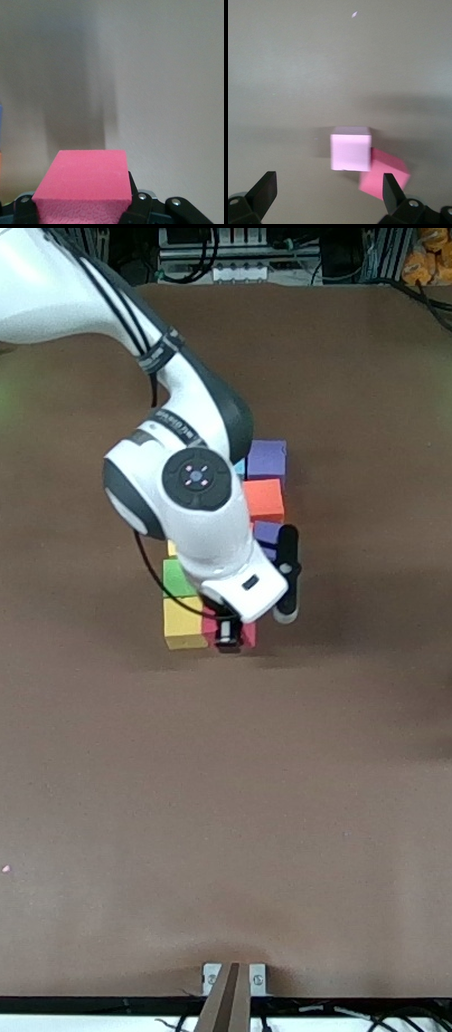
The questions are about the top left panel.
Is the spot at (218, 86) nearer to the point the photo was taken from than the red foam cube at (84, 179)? No
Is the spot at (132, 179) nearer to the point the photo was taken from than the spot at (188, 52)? Yes
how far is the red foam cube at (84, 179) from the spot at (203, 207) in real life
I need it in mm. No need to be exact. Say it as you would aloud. Two hundred nine millimetres
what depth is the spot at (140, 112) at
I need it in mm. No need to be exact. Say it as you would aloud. Two hundred forty millimetres
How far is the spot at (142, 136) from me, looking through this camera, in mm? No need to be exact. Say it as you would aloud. Two hundred forty-one millimetres
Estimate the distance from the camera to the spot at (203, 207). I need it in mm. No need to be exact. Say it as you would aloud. Two hundred fifty-two millimetres
